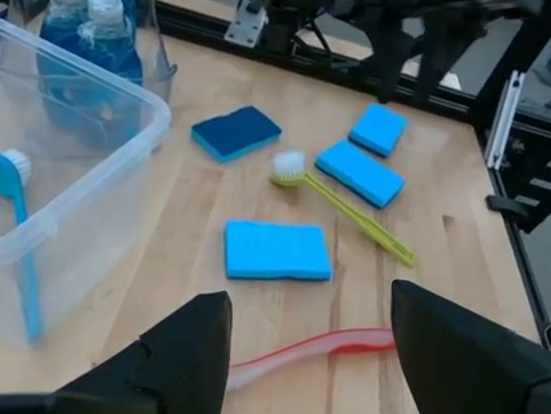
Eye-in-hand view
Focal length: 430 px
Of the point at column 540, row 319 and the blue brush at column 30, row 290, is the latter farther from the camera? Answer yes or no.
No

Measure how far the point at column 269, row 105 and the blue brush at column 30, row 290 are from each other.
I'd say 428 millimetres.

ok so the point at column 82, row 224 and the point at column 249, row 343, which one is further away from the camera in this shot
It's the point at column 249, row 343.

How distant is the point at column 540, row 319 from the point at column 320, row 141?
The distance is about 336 millimetres.

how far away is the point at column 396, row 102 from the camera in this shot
Somewhere near 724 millimetres.

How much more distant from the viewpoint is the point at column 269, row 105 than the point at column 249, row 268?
Approximately 223 millimetres.

